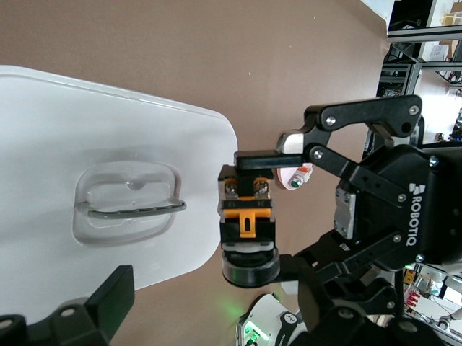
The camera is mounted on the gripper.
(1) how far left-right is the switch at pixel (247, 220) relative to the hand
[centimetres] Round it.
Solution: 2 centimetres right
